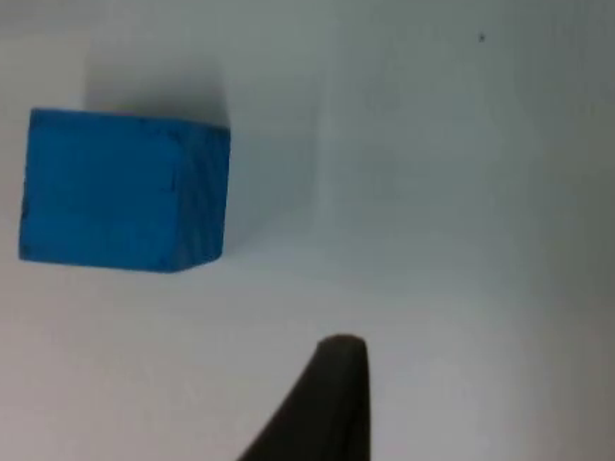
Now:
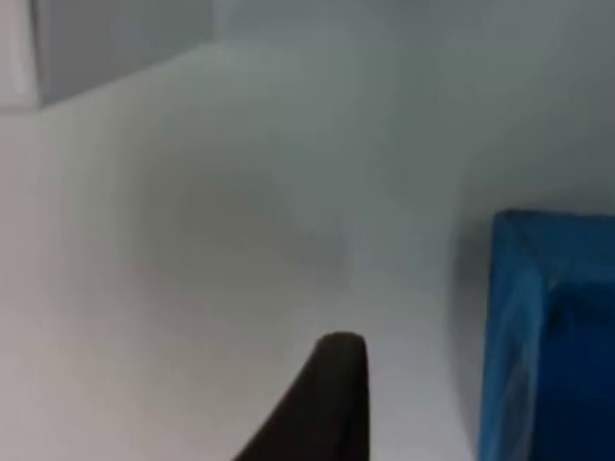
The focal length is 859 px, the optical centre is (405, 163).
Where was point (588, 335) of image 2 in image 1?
[46, 132]
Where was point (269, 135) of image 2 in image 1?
out of view
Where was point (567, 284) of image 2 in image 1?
[40, 112]
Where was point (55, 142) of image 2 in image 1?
out of view
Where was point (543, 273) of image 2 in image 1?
[39, 111]
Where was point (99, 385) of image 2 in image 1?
out of view
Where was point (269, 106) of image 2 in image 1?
out of view
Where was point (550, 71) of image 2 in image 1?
[126, 51]
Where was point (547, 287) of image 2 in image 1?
[33, 114]
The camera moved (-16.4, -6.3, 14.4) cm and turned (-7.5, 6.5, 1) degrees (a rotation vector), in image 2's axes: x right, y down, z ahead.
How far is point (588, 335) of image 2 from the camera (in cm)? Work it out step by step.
Match in image 1: (46, 132)
Lens distortion: small
Without the rotation = (46, 132) rotated by (7.5, -6.5, -1) degrees = (-82, 21)
Shift in x = -82 − 588 = -670 px
Pixels from centre = -82 − 405 = -487 px
Depth = (focal length × move right − pixels from centre × move ahead) ÷ shift = (859 × (-16.4) − (-487) × 14.4) ÷ (-670) = (-14087.6 − (-7012.8)) ÷ (-670) = -7074.8 ÷ (-670) = 10.6 cm
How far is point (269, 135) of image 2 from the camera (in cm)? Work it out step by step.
Match in image 1: out of view, so can't triangulate
Depth ≈ 15.2 cm
